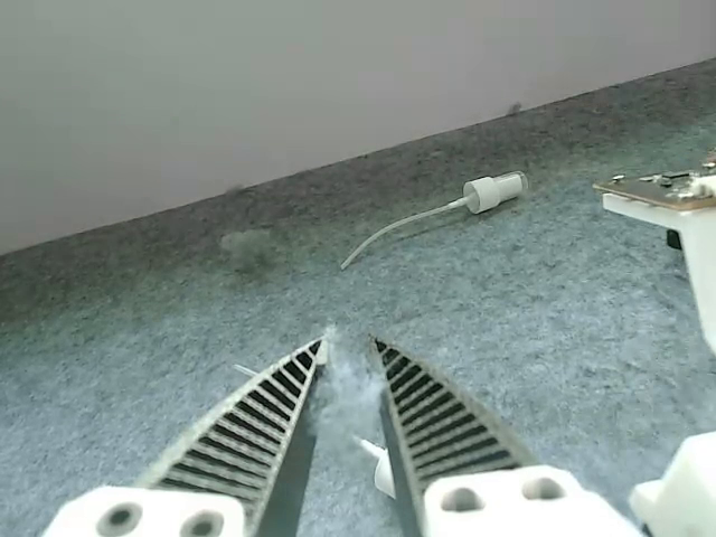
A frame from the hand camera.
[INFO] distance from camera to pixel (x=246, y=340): 30.5 centimeters
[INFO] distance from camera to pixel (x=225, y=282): 35.5 centimeters
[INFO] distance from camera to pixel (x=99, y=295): 37.4 centimeters
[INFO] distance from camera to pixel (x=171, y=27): 38.0 centimeters
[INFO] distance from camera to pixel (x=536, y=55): 44.9 centimeters
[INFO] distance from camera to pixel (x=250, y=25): 39.0 centimeters
